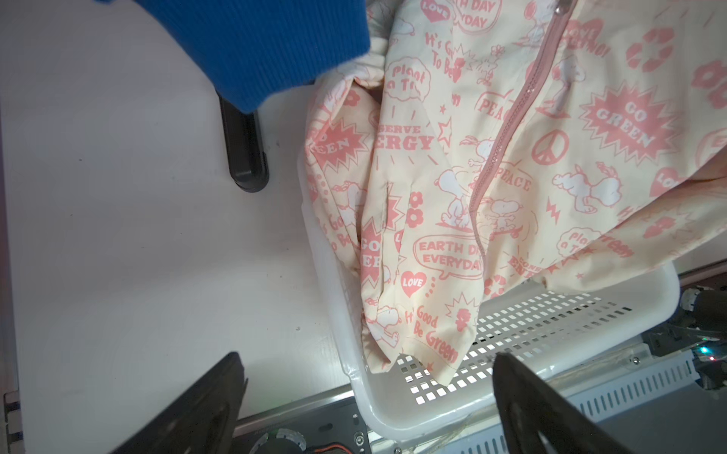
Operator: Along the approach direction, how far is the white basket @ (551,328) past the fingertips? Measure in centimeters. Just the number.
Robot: 12.7
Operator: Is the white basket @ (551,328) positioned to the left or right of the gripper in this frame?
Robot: right
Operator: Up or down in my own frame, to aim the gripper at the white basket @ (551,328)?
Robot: down
